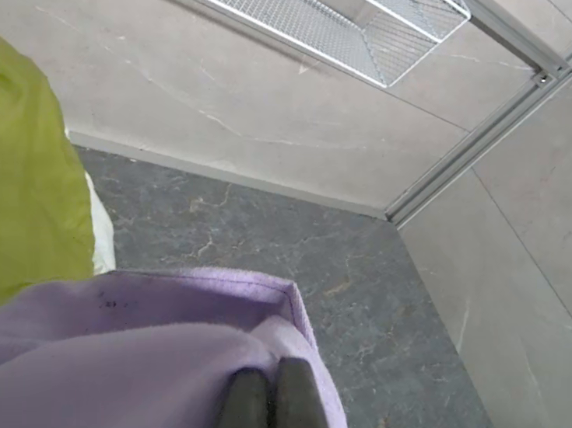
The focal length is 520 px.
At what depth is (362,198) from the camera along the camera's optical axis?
105.8 cm

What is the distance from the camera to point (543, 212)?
0.937 metres

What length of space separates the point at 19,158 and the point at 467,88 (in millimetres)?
719

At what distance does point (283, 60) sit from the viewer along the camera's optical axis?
2.294ft

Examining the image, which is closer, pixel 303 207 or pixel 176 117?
pixel 176 117

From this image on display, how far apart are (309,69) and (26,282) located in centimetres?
46.4

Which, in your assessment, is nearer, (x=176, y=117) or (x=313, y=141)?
(x=176, y=117)

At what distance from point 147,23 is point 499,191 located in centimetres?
71.5

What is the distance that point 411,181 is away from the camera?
106.4cm

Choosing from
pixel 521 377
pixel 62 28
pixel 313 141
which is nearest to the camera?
pixel 62 28

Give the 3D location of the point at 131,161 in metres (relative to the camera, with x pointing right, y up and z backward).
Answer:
(-0.210, 0.071, -0.700)

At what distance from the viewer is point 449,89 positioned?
87.5cm

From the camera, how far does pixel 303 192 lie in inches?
36.91

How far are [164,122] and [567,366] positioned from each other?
723 mm

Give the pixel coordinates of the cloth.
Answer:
(29, 422)

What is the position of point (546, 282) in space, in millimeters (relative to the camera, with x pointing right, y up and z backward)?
(437, -97, -927)

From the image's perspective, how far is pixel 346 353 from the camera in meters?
0.777

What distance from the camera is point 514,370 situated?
95.6 centimetres
